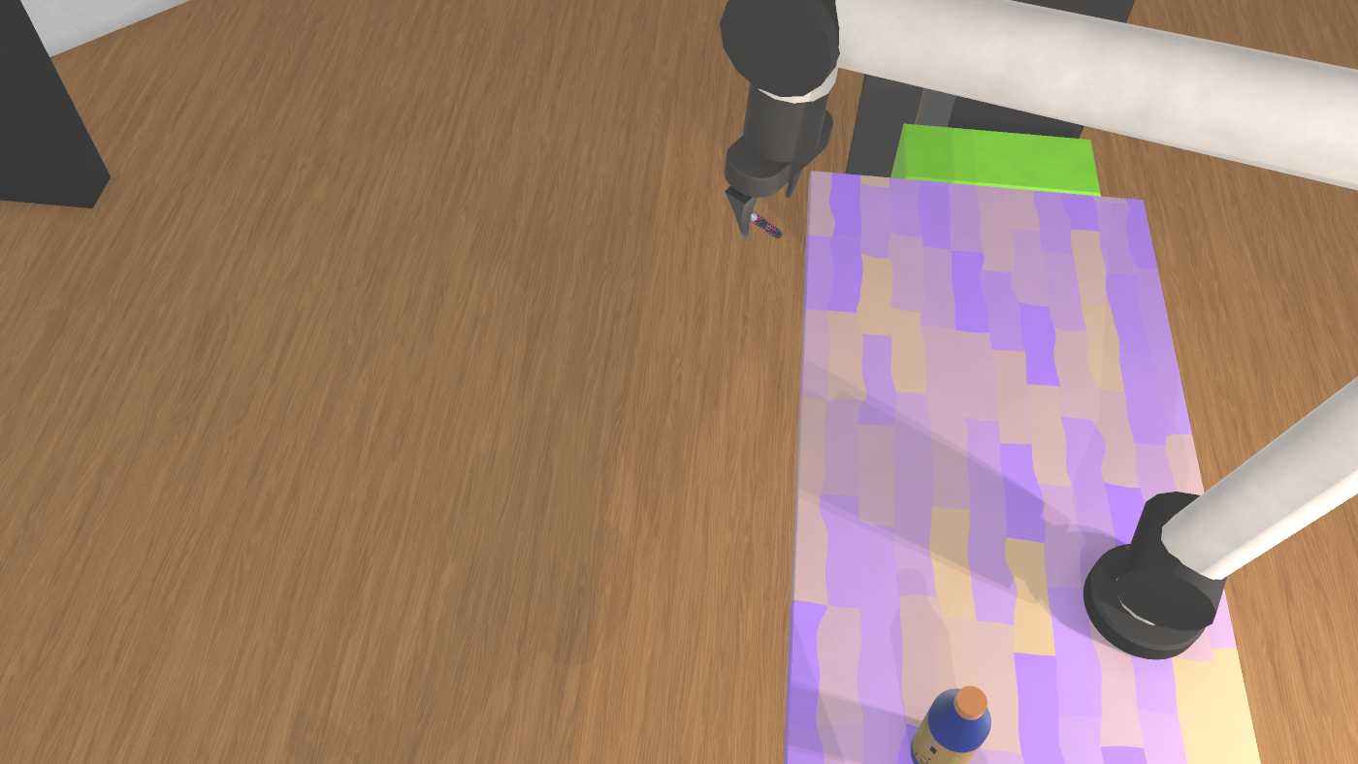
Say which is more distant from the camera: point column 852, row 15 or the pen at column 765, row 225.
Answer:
the pen at column 765, row 225
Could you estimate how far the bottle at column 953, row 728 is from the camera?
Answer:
1125 mm
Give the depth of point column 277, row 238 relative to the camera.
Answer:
2516 mm
